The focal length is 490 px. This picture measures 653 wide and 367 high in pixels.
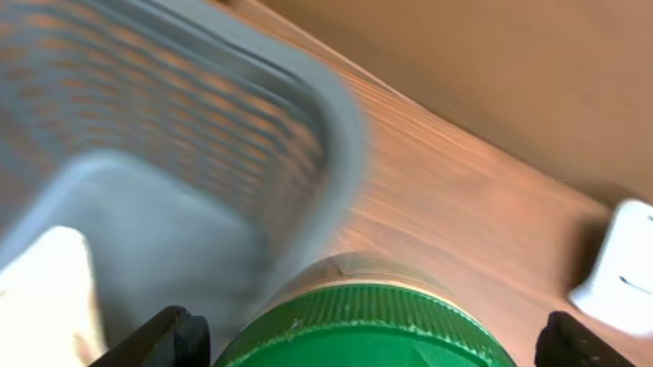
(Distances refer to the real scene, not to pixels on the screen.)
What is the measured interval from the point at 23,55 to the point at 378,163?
374 millimetres

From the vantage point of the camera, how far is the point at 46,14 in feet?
1.09

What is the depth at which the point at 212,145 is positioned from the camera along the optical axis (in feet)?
1.37

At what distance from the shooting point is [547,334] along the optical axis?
0.08 m

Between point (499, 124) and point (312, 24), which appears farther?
point (312, 24)

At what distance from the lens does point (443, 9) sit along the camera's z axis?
0.53 metres

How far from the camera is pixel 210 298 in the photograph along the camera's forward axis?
485 mm

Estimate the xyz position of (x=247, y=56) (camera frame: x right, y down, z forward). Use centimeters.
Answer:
(-4.9, -7.9, 30.7)

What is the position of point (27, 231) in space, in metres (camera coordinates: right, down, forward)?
(-0.268, 0.043, 0.463)

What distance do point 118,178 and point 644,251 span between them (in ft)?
1.84

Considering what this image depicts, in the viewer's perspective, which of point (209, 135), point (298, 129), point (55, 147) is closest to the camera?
point (298, 129)

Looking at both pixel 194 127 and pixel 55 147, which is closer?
pixel 194 127

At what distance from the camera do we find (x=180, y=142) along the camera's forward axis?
439 mm

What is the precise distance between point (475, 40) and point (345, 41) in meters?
0.19

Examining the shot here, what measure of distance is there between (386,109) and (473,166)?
0.440 feet

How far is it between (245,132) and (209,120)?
0.03 metres

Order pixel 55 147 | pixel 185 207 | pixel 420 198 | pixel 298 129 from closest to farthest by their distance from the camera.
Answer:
pixel 298 129 → pixel 55 147 → pixel 185 207 → pixel 420 198

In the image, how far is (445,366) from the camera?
0.07 meters

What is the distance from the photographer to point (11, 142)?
15.56 inches

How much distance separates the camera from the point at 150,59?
349 millimetres

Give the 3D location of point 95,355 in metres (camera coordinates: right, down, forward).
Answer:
(-0.188, 0.141, 0.420)

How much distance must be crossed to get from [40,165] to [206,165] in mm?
139

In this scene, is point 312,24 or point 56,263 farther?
point 312,24
